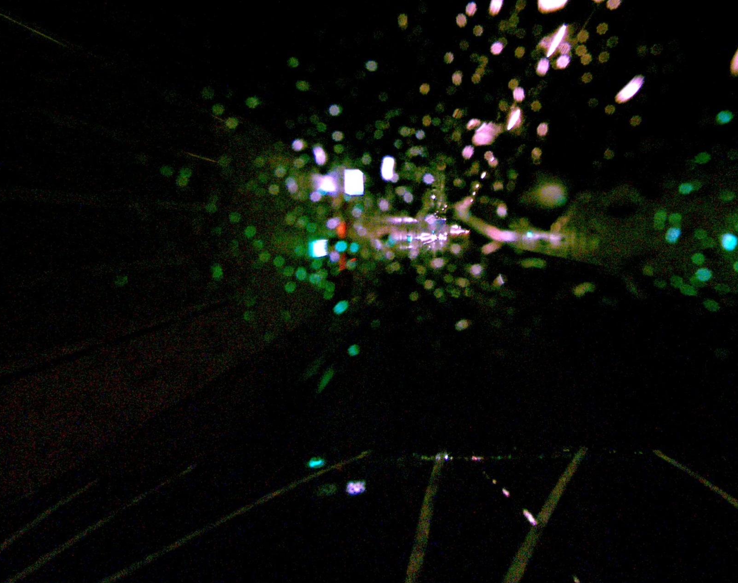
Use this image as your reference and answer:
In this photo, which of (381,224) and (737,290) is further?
(381,224)

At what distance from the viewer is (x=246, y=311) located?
5.63 m

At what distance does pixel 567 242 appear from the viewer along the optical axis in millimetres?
20746

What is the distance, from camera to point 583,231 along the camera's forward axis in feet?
58.7

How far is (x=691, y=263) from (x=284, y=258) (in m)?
9.79

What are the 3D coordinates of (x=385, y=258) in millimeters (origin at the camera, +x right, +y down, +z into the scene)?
(717, -1394, 18048)

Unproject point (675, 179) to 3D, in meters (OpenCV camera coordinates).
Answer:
(8.23, -2.96, 9.82)

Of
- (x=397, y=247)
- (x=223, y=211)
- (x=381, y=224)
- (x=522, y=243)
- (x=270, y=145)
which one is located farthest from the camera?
(x=522, y=243)

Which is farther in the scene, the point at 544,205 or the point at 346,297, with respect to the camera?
the point at 544,205

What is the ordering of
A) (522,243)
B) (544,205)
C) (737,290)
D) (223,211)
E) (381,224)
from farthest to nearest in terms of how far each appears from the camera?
(522,243) → (544,205) → (381,224) → (737,290) → (223,211)

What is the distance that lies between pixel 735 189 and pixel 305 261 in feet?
29.6

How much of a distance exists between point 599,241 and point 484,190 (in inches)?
620

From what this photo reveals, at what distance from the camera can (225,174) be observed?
5060 mm

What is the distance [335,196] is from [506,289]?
533cm

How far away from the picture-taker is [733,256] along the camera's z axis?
7.85 meters

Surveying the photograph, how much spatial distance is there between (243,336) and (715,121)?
10.6 metres

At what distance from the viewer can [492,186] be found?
2941cm

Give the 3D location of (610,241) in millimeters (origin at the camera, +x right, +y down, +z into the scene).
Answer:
(9236, -1831, 14667)

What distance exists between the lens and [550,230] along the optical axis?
2422 centimetres

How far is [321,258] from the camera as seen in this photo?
27.9 ft

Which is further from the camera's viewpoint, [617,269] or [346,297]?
[617,269]

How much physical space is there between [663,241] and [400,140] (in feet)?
30.1

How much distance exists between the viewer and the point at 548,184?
24336mm
